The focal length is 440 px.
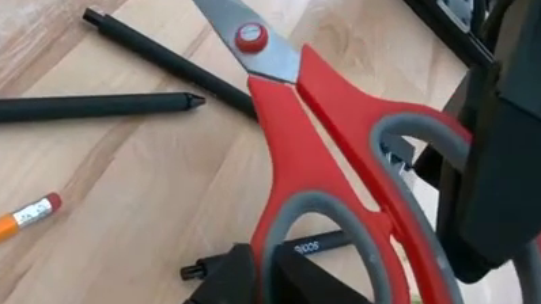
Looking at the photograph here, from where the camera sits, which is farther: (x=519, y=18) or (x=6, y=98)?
(x=6, y=98)

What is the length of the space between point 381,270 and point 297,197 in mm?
25

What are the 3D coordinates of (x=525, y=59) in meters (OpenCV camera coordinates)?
(0.061, -0.022, 0.116)

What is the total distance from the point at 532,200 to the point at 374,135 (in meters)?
0.038

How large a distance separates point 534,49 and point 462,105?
2.8 cm

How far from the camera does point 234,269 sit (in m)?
0.086

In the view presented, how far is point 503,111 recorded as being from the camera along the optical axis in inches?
4.41

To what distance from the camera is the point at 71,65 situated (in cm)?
20.3

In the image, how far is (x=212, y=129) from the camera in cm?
24.1

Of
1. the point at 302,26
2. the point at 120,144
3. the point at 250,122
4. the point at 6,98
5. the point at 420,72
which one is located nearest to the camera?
the point at 6,98

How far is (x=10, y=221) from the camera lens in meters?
0.150

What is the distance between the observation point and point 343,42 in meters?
0.375

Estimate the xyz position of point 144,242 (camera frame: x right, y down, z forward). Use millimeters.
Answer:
(-55, 40, 186)

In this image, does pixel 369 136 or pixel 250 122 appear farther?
pixel 250 122

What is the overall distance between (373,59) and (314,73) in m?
0.299

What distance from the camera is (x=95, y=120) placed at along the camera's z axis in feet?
0.650

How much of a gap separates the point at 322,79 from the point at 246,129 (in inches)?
5.81

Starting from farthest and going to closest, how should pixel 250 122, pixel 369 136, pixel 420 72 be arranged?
pixel 420 72
pixel 250 122
pixel 369 136

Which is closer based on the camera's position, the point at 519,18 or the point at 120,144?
the point at 519,18

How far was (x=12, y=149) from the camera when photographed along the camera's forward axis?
0.168 m

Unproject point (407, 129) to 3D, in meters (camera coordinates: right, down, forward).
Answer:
(0.034, -0.005, 0.117)

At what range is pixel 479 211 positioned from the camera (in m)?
0.106

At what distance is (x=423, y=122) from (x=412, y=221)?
2.8cm
